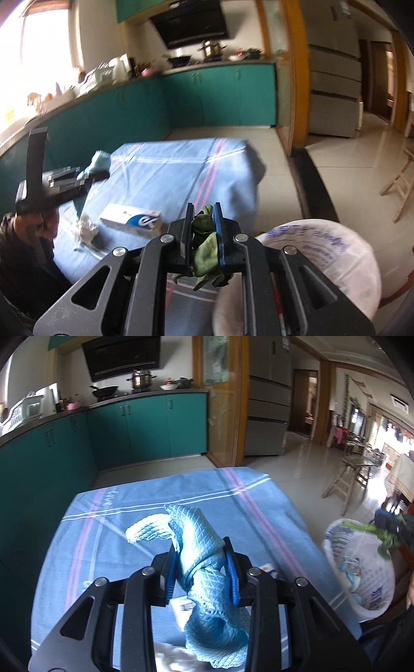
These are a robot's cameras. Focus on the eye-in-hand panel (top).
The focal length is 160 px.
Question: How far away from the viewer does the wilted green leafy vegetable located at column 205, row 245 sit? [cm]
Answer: 9.0 cm

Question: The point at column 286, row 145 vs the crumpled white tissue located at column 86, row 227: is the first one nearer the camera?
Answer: no

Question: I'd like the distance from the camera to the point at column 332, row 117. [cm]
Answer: 125.2 cm

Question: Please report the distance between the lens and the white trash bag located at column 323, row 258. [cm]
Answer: 22.3 cm

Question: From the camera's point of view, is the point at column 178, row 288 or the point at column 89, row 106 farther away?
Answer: the point at column 89, row 106

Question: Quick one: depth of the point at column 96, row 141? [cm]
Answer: 90.1 cm

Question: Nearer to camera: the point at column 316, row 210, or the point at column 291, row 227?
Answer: the point at column 291, row 227

